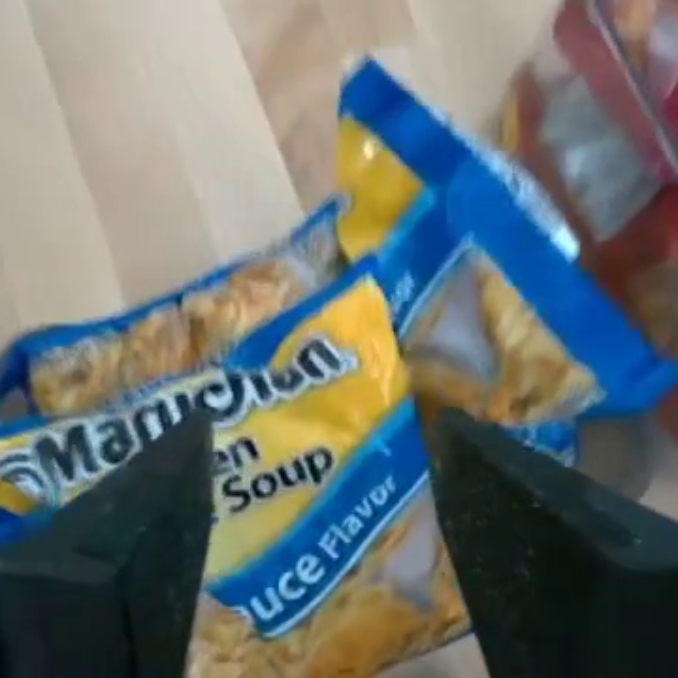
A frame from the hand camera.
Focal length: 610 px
Query: how much do we shift the wrist sideways to center the fingers on the packet at (345, 533)
In centimeters, please. Digits only. Count right as positive.
Result: +1.3
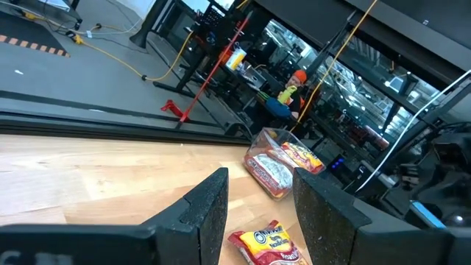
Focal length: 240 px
Query: how much do we shift the wrist sideways to center the fingers on the carried packet at (267, 247)
In centimeters, please. Digits only. Positive means right.
Result: +3.2
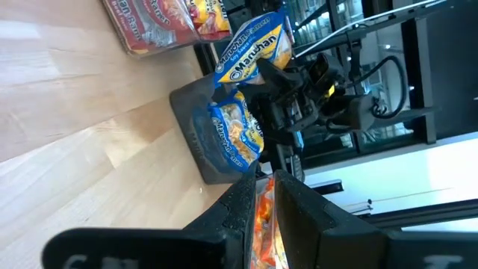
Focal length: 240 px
Query: how much do we shift the wrist sideways to center the fingers on the packet at (236, 124)
In centimeters, please. Digits only. Count right as positive.
Result: -1.9
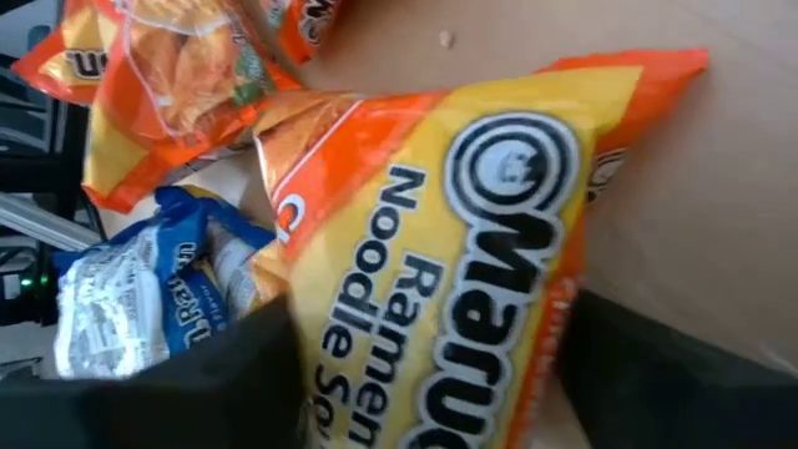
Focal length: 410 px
Query: how much do we shift the wrist sideways to center the fingers on the orange ramen packet at (192, 75)
In centimeters, please. Digits only. Count right as positive.
Result: -9.6
